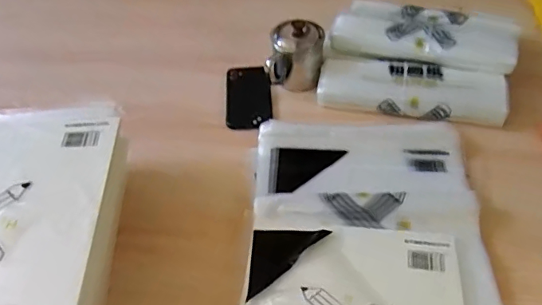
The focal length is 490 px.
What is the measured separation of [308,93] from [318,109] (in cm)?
4.2

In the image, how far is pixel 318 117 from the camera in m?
0.793

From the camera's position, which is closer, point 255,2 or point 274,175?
point 274,175

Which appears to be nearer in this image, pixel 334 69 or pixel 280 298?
pixel 280 298

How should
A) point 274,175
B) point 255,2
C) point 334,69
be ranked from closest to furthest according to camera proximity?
point 274,175 < point 334,69 < point 255,2

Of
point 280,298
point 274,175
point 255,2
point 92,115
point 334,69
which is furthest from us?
point 255,2

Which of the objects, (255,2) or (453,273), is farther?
(255,2)

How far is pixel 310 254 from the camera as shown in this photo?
612 mm

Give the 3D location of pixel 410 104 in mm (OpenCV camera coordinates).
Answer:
(221, -76, 780)

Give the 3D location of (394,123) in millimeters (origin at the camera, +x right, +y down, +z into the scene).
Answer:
(193, -46, 771)

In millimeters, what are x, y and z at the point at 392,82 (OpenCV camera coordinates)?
(197, -113, 799)

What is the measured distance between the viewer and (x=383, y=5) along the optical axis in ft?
2.906

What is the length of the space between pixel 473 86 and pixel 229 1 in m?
0.531

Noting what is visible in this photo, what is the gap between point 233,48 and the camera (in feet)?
3.076

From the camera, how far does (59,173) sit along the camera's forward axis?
22.36 inches

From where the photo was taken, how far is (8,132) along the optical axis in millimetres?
623

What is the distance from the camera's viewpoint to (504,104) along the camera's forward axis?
0.757 meters

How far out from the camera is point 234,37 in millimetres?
960

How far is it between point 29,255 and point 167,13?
1.999 feet

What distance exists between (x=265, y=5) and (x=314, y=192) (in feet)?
1.684

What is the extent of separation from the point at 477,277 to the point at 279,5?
0.692 metres

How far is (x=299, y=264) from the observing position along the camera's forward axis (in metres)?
0.601

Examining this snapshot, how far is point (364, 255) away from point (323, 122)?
0.790 feet
